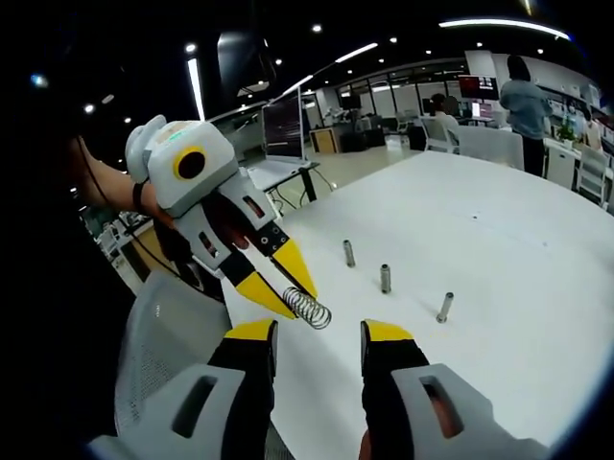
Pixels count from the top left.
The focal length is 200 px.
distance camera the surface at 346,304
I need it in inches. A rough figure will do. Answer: 13
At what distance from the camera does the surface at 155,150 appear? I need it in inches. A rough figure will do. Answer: 4
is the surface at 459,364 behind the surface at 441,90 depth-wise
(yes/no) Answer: no
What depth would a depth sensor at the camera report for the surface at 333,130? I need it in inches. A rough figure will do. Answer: 184
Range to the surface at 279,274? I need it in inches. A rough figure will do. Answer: 17
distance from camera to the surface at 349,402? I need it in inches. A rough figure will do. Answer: 7
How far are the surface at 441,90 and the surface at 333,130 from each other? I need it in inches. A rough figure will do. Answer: 133
